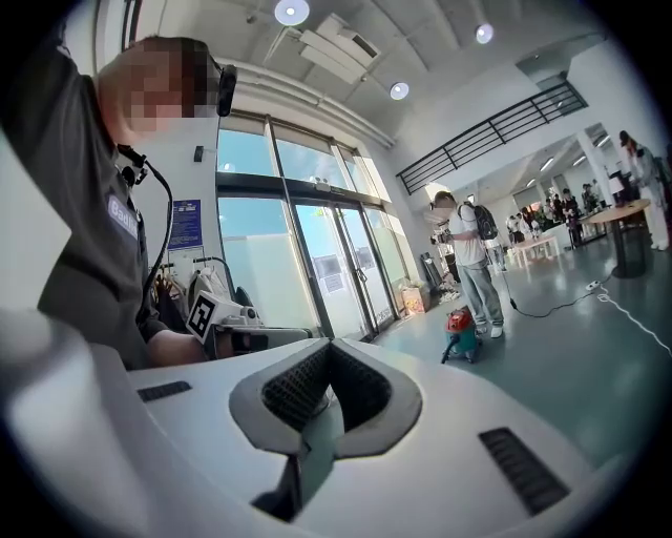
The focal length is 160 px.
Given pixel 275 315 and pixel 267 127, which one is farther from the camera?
pixel 267 127

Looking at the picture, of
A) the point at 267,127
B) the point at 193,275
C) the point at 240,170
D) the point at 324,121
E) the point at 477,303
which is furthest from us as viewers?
the point at 324,121

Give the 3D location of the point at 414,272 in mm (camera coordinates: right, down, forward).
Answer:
(1912, 190, 3496)

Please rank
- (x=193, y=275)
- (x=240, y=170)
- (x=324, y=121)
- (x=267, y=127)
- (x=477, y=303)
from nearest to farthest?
(x=193, y=275), (x=477, y=303), (x=240, y=170), (x=267, y=127), (x=324, y=121)

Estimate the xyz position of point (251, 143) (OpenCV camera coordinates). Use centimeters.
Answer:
(-135.7, -202.5, 210.7)

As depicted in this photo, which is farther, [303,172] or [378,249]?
[378,249]

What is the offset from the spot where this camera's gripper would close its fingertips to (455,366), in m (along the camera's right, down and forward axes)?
(1.161, 0.906, 1.023)

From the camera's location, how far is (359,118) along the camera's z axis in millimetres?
3213

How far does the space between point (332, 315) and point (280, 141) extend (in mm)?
3229

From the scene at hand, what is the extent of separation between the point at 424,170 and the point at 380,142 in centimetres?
163.0

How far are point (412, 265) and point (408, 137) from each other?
4037 millimetres

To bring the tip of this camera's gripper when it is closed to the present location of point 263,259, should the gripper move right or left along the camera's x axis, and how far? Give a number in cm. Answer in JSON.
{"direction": "left", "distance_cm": 81.8}

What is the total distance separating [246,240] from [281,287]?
0.703m

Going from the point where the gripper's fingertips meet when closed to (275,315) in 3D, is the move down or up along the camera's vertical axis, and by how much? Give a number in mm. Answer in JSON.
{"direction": "down", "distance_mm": 529}

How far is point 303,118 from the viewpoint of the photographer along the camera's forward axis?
271.2cm

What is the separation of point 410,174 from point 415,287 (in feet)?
11.680

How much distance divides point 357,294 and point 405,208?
307.1cm

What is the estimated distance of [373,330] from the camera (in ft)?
8.138

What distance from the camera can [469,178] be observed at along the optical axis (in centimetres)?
299.1

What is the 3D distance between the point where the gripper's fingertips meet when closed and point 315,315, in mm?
1975

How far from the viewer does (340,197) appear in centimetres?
281.1

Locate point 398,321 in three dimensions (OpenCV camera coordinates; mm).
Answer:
(1277, 1099, 2873)

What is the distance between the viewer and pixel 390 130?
4189 millimetres

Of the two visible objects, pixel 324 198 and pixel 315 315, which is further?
pixel 324 198

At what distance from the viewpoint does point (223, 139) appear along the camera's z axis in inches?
71.04

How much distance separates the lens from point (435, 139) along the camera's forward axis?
339.0 cm

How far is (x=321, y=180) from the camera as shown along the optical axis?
2.568 meters
